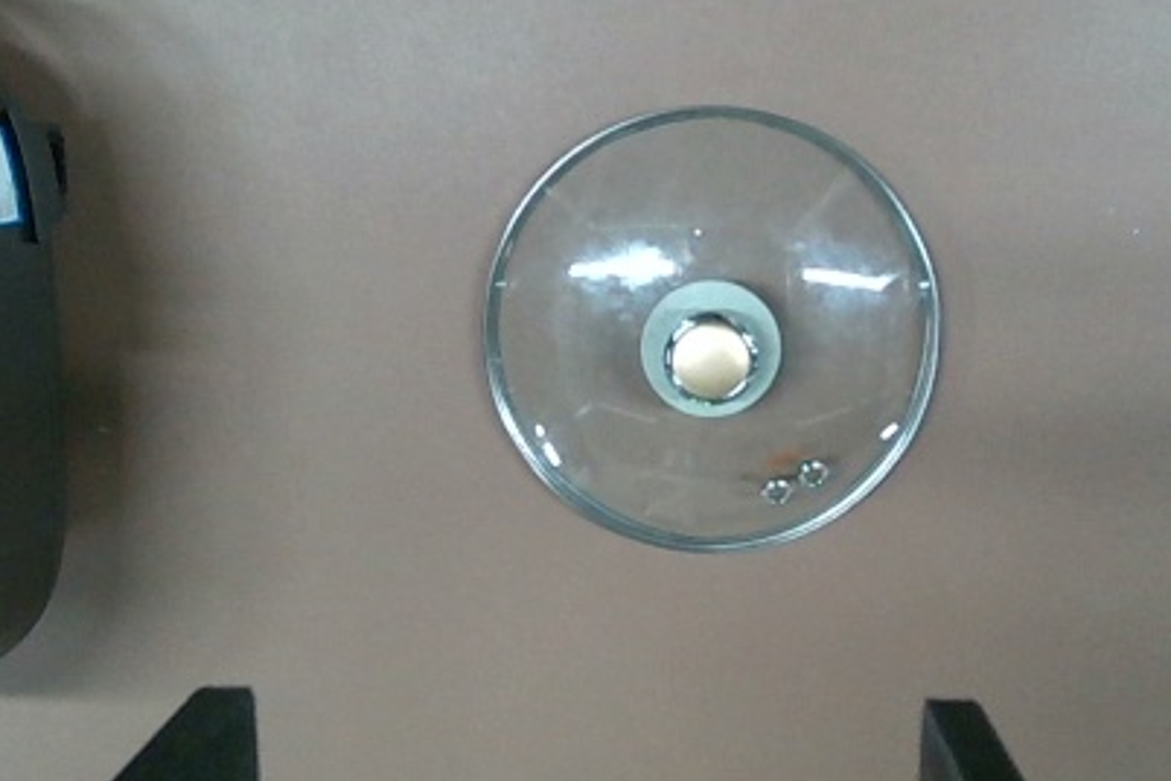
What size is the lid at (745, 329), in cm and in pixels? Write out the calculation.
Actual size: about 24.0 cm
Edges: (485, 329), (939, 329)
Apparent size = 939 - 485 = 454 px
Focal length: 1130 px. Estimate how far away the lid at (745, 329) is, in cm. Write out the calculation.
Depth = focal length * actual size / apparent size = 1130 * 24.0 / 454 = 59.7 cm
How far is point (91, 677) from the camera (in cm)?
65.3
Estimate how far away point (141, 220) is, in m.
0.60
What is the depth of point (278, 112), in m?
0.59
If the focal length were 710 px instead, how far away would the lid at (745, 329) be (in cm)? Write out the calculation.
Depth = focal length * actual size / apparent size = 710 * 24.0 / 454 = 37.5 cm
